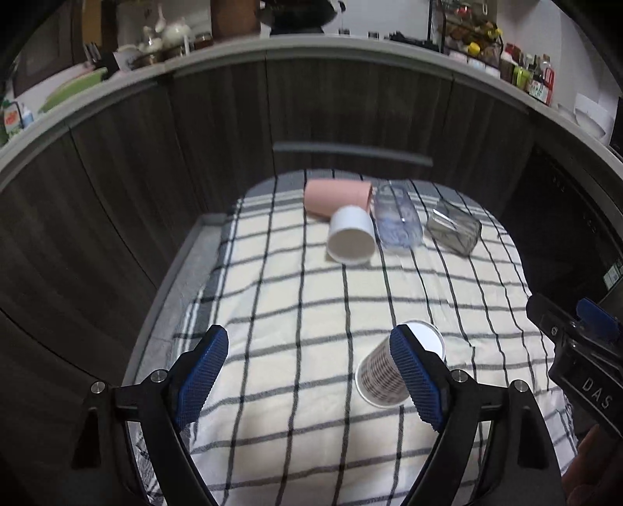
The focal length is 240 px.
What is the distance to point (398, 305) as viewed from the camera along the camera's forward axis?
30.7 cm

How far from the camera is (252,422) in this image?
0.210m

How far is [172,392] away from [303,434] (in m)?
0.198

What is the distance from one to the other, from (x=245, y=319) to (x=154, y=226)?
682 millimetres

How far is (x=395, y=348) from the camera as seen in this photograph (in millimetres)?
103

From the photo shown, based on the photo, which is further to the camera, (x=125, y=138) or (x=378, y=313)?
(x=125, y=138)

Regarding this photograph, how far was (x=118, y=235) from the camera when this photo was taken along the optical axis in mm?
555

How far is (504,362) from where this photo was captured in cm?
23.3

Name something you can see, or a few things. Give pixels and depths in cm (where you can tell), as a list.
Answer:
- clear bluish plastic cup (397, 222)
- smoky square glass (454, 230)
- black-and-cream checked cloth (292, 280): 33.1 cm
- white paper cup (351, 238): 31.7 cm
- brown-checked paper cup (380, 376): 19.0 cm
- pink plastic cup (337, 195): 36.8 cm

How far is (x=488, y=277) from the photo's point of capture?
1.093 ft

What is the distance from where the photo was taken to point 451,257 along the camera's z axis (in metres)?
0.364

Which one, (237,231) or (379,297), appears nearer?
(379,297)

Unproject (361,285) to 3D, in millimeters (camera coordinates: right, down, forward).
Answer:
(74, 30, 329)

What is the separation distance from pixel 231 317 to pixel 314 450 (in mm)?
189

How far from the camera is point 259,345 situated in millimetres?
270

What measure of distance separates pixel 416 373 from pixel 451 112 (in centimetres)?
87.2

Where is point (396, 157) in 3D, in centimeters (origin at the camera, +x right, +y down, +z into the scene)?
(31.6, -38.6, 76.4)

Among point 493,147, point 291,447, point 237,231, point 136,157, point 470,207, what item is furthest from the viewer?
point 493,147
